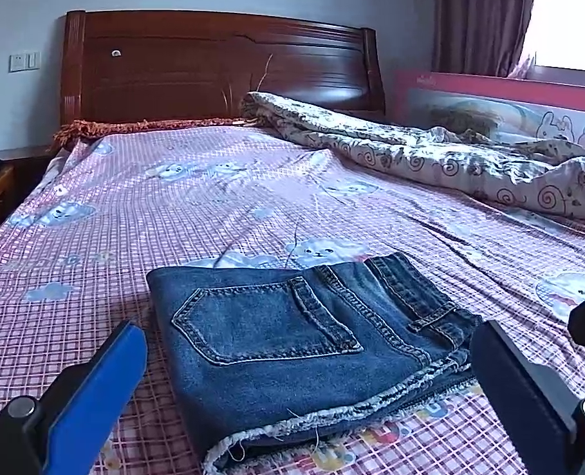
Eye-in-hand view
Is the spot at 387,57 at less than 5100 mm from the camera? yes
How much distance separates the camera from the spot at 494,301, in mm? 420 mm
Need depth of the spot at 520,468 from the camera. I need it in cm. 20.4 cm
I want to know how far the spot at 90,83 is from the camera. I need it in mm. 1558 mm
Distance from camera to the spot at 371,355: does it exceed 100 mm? yes
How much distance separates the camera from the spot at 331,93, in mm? 2154 mm
